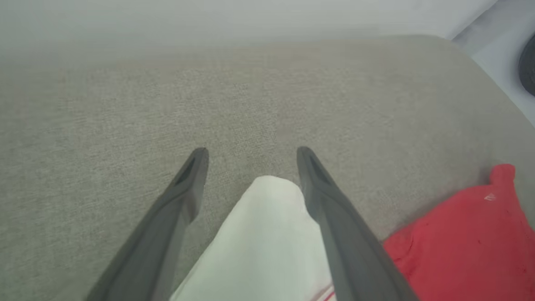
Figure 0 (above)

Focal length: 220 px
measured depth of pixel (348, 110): 0.27 m
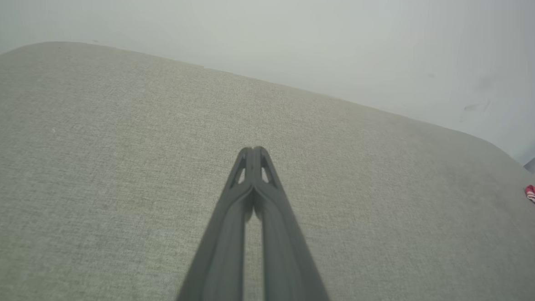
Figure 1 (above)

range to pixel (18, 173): 0.17 m
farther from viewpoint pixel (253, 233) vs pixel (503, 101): Pixel (503, 101)
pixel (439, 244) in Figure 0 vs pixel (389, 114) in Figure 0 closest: Pixel (439, 244) in Figure 0
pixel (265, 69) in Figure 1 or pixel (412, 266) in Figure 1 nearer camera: Pixel (412, 266) in Figure 1
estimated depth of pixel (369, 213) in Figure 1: 0.25 m
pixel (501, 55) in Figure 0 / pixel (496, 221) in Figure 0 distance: 0.97 m
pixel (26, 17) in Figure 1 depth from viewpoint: 0.49 m
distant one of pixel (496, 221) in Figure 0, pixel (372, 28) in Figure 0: Pixel (372, 28) in Figure 0
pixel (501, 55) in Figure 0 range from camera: 0.83 m
